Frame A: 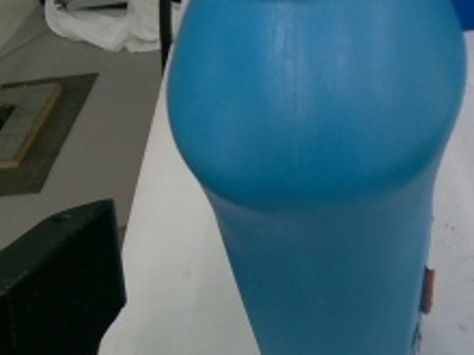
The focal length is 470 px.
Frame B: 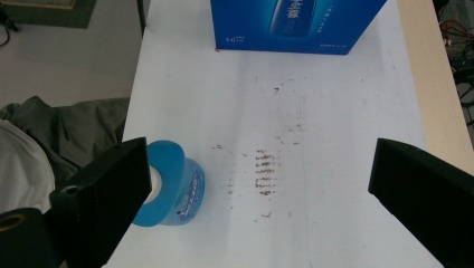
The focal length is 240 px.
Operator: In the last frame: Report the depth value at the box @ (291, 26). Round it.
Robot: 15 inches
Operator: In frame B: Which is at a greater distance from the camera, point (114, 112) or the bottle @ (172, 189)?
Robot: point (114, 112)
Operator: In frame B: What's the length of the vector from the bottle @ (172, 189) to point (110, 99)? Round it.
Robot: 17 inches
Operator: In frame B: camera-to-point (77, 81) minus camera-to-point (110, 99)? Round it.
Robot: 24 inches
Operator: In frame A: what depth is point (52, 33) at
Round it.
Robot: 82 inches
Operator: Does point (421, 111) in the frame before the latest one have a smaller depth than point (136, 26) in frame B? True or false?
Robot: true
